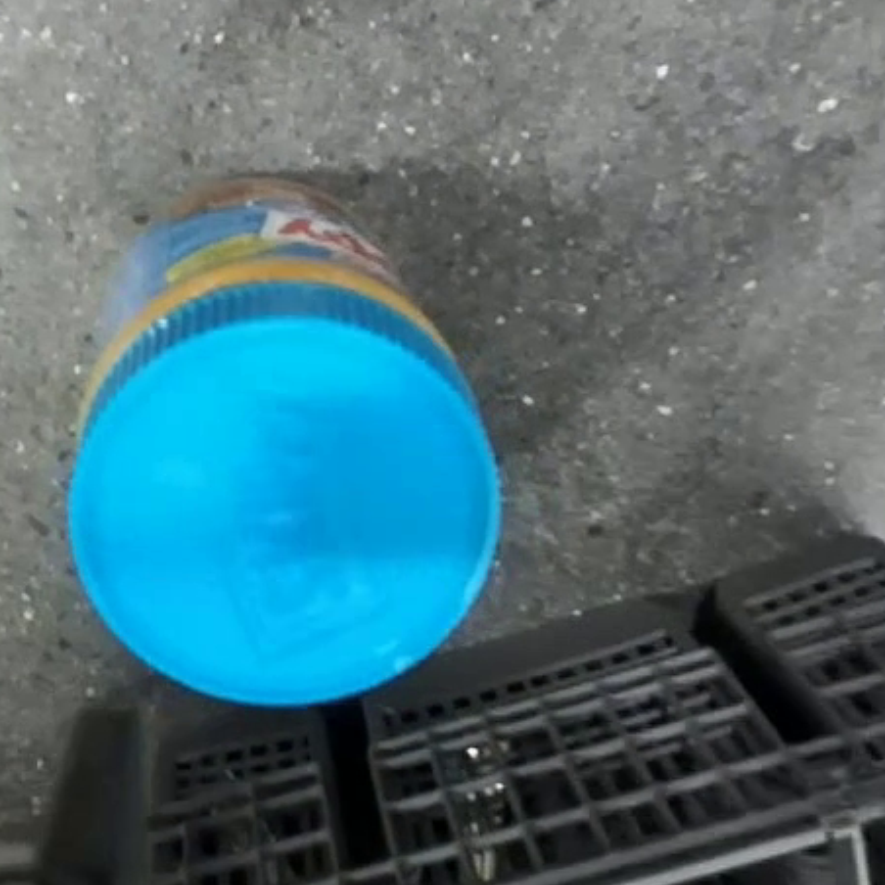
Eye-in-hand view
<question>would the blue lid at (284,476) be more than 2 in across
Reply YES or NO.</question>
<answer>YES</answer>
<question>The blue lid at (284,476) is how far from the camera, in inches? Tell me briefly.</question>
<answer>Depth: 8.8 in.</answer>
